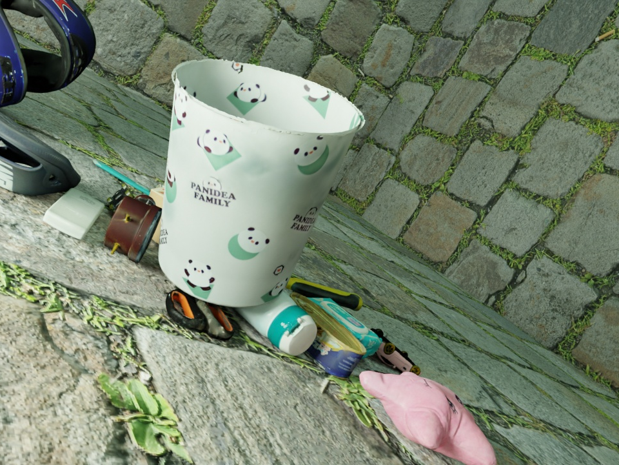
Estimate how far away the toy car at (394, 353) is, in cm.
100.4
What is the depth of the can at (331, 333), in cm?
86.1
